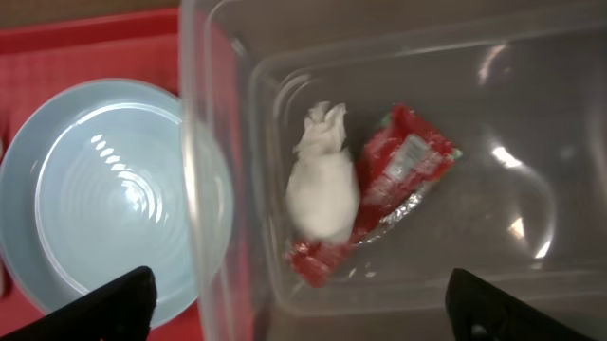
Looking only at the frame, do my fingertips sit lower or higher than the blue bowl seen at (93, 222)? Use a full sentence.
In the frame, the fingertips appear lower than the blue bowl seen at (93, 222).
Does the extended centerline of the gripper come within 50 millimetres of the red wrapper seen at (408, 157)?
nope
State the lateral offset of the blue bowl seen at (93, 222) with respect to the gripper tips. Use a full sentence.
Lining my fingers up with the blue bowl seen at (93, 222) takes a sideways move of 162 millimetres to the left.
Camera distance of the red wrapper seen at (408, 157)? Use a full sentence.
The z-distance from the camera to the red wrapper seen at (408, 157) is 206 millimetres.
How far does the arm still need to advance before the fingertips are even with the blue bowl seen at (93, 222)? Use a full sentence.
To be level with the blue bowl seen at (93, 222), the gripper must still advance 126 millimetres.
